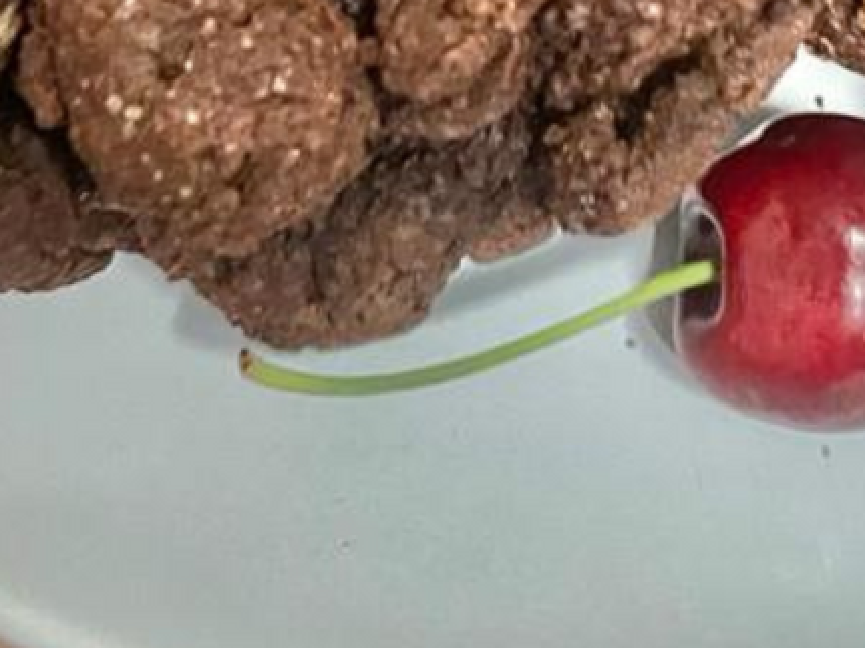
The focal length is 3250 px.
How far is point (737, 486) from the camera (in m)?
0.236
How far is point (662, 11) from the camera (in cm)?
20.6
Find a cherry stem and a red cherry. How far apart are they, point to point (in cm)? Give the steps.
Cherry stem: pixel (481, 355), depth ≈ 22.9 cm
Red cherry: pixel (787, 282), depth ≈ 23.1 cm
Difference in the image plane ≈ 2.2 cm
Depth difference = 23.1 − 22.9 = 0.2 cm
Distance = √(difference in the image plane² + depth difference²) = √(2.2² + 0.2²) = 2.2 cm
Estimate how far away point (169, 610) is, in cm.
22.5
